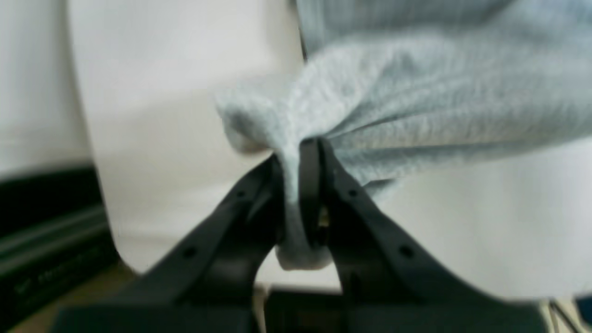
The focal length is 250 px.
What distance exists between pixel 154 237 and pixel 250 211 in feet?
0.951

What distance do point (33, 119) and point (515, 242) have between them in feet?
2.077

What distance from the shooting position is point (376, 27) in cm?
19.9

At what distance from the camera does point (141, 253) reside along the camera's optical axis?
1.043ft

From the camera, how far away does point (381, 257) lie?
0.063 meters

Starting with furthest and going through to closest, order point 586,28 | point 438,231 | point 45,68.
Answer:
point 45,68 → point 438,231 → point 586,28

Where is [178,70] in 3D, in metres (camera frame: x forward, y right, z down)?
(0.264, -0.129, -0.104)

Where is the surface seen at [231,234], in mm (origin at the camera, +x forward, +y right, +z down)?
(71, -20, 18)

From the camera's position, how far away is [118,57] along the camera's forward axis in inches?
10.86

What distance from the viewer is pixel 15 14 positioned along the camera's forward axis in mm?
346

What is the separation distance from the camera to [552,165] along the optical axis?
7.36 inches

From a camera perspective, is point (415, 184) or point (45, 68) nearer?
point (415, 184)

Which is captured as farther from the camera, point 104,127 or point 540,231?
point 104,127

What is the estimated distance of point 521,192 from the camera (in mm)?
196

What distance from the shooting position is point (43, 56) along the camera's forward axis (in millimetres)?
374

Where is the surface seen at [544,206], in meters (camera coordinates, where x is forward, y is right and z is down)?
(0.192, 0.189, 0.029)

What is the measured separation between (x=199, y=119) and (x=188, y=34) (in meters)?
0.086

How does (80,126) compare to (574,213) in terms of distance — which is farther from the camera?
(80,126)

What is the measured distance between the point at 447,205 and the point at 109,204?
0.381 metres

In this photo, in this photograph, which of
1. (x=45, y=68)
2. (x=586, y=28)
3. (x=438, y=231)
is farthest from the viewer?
(x=45, y=68)

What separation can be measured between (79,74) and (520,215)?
18.42 inches

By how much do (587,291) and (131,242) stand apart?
18.07 inches

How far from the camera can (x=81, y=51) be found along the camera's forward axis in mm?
285
